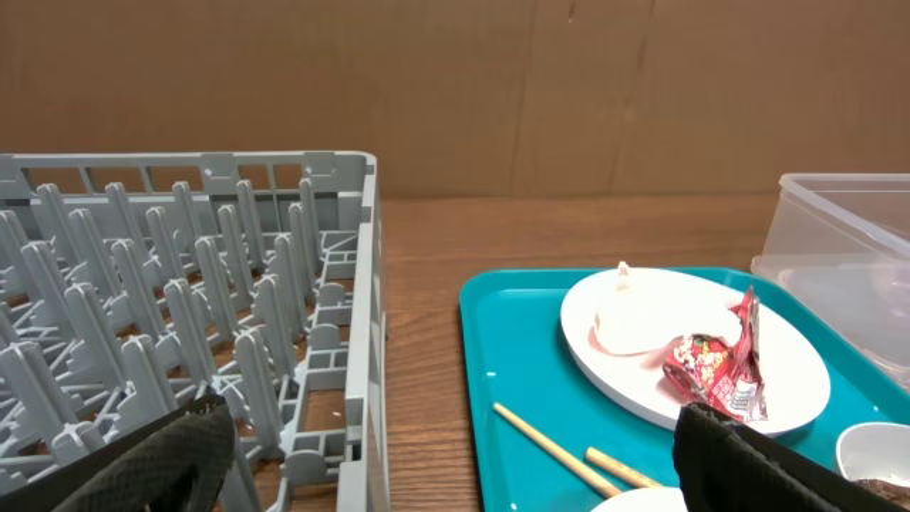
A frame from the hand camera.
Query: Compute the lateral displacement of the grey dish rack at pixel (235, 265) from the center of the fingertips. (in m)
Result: 0.178 m left
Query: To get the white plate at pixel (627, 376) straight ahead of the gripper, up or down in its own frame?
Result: Down
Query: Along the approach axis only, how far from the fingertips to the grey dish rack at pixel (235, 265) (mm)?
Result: About 259 mm
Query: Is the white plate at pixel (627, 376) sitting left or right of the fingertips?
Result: Right
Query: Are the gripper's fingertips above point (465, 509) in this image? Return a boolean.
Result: True
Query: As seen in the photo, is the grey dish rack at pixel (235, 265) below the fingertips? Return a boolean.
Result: False
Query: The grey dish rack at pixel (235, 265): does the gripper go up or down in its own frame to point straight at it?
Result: Down
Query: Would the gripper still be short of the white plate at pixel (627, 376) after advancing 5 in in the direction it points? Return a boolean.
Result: True
